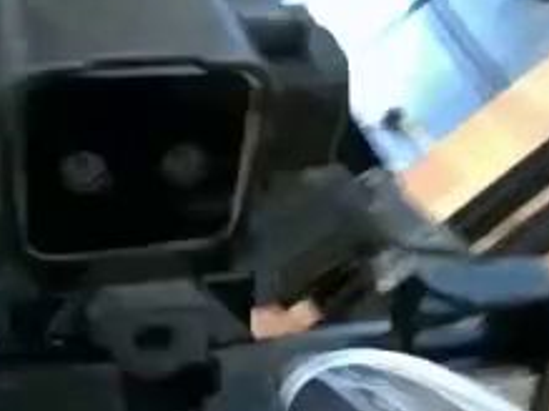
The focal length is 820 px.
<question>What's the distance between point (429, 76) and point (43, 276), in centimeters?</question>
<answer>Roughly 228.8 cm in a straight line.</answer>
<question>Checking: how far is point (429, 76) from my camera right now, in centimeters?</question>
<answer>Somewhere near 236.1 cm.</answer>
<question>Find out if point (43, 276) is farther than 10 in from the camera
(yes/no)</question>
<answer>no</answer>
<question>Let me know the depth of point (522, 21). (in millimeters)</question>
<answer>About 2301 mm from the camera.</answer>
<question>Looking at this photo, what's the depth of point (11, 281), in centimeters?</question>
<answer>Maybe 15.2 cm.</answer>
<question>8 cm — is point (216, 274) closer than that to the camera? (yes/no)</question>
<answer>no</answer>
